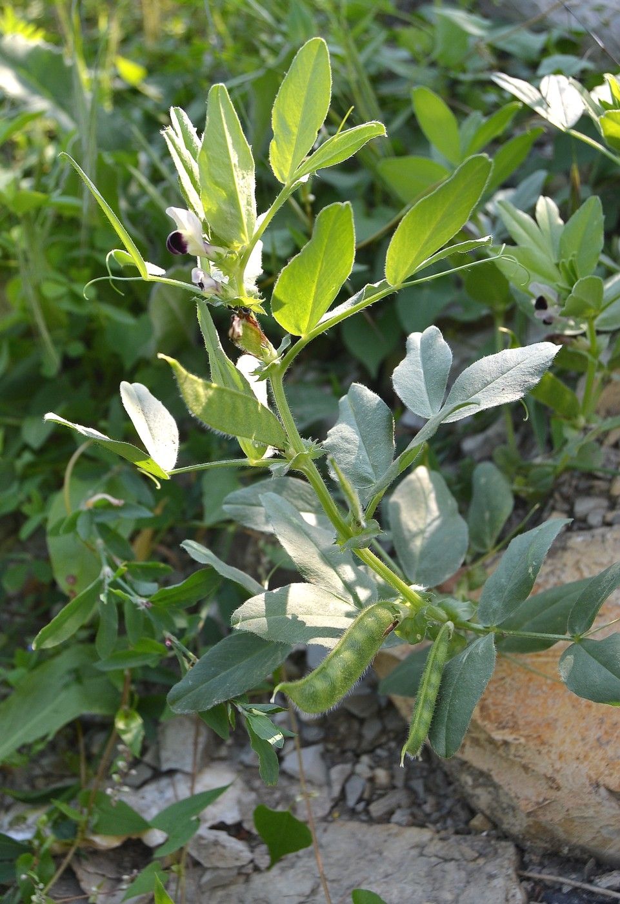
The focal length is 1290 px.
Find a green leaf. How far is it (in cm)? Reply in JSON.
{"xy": [227, 172], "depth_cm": 35.3}
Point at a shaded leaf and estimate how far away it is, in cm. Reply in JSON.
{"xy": [461, 694], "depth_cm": 38.6}
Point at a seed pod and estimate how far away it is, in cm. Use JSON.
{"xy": [428, 693], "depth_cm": 38.9}
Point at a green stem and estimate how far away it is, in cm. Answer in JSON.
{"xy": [335, 509], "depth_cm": 38.9}
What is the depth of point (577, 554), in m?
0.477
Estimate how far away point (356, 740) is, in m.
0.507
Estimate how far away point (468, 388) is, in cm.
39.0
